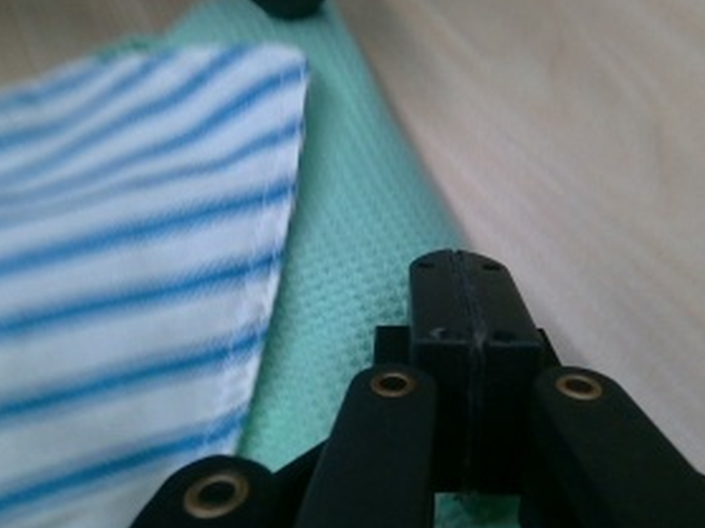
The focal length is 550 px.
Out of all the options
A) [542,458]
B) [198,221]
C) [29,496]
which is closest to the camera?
[542,458]

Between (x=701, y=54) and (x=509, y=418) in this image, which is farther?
(x=701, y=54)

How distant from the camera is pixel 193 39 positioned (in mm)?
169

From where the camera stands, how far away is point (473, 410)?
0.244 ft

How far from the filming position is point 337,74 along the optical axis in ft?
0.482

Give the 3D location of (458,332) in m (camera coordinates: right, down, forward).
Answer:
(0.015, 0.010, 0.076)

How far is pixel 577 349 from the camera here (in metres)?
0.119

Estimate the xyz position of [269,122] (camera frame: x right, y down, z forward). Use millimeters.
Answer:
(-20, -35, 138)

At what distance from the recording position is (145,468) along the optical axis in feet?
0.341

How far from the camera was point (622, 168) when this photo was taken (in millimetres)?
137

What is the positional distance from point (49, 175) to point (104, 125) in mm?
21

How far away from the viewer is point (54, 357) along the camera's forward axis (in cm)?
11.5

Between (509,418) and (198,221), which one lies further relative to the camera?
(198,221)

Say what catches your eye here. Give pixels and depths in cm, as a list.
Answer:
- striped cloth (94, 284): 12.3 cm

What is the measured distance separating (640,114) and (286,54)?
96 millimetres

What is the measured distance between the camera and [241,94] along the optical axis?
0.490ft

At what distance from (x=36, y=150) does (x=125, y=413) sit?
100 millimetres
